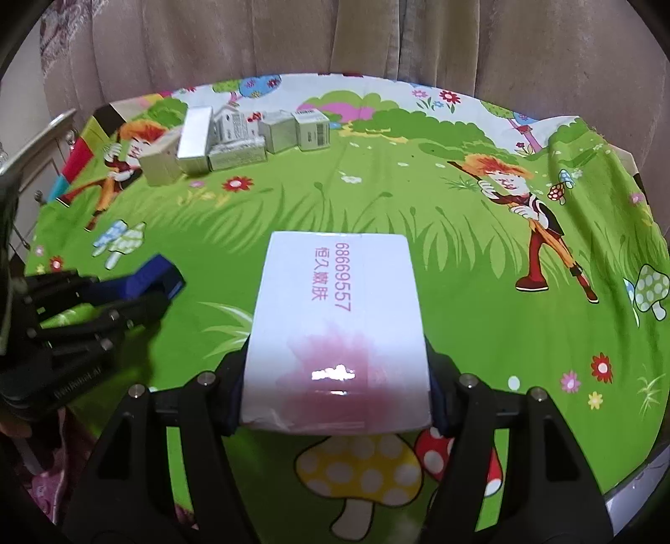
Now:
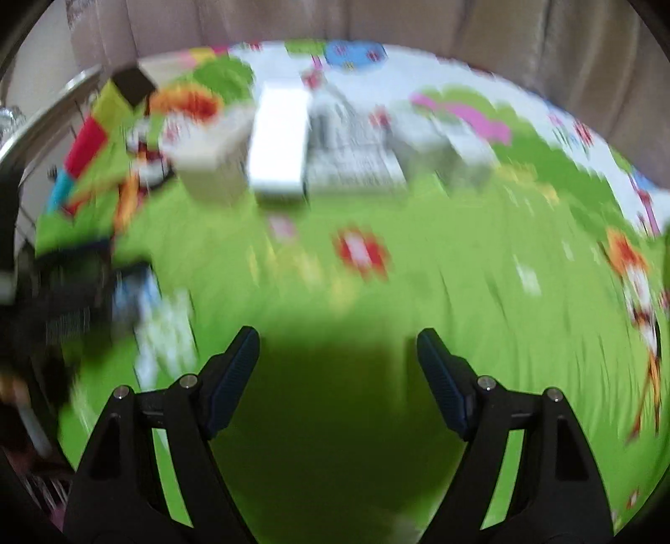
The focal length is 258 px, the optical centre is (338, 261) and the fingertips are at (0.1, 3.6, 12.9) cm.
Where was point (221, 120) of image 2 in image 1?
[164, 137]
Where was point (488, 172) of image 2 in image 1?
[334, 133]
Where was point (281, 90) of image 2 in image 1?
[196, 109]
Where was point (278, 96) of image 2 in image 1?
[194, 113]
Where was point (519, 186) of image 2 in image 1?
[365, 137]
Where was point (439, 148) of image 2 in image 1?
[291, 124]
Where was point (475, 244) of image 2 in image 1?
[311, 169]
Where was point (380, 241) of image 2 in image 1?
[248, 177]
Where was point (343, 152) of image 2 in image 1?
[231, 139]
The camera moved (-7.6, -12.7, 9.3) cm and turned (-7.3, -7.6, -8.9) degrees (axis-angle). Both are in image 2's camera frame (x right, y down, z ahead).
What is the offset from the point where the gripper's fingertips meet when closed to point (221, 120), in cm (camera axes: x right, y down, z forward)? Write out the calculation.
Match in image 1: (164, 137)
Lens distortion: too large to triangulate
Depth by eye ≈ 19.0 cm
Right of the camera ≈ -10.6 cm
Down from the camera ≈ -12.7 cm
From the fingertips = (right, down, depth) − fingertips = (-10.6, -12.7, 19.0) − (0.1, 3.6, 12.9) = (-10.7, -16.3, 6.1) cm
Between the fingers? no
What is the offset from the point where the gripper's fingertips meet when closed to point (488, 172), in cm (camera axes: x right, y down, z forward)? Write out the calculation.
Match in image 1: (334, 133)
Lens distortion: too large to triangulate
Depth by eye ≈ 19.4 cm
Right of the camera ≈ 13.5 cm
Down from the camera ≈ -8.0 cm
From the fingertips = (right, down, depth) − fingertips = (13.5, -8.0, 19.4) − (0.1, 3.6, 12.9) = (13.4, -11.6, 6.5) cm
Between the fingers? no
